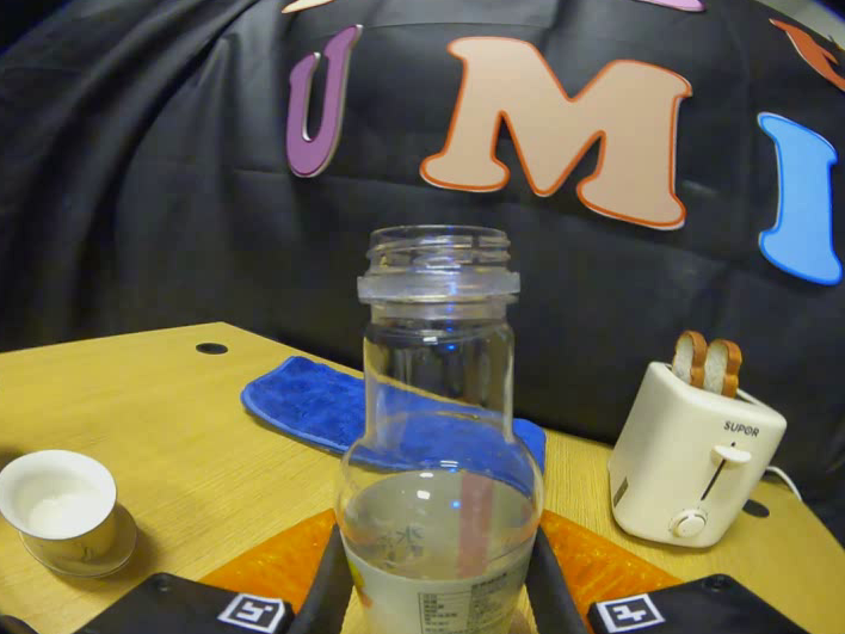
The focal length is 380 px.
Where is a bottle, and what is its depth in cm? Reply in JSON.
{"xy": [440, 484], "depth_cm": 9.1}
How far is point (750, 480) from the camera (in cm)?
22.2
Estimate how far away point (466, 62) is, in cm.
42.6
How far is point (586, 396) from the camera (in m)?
0.488
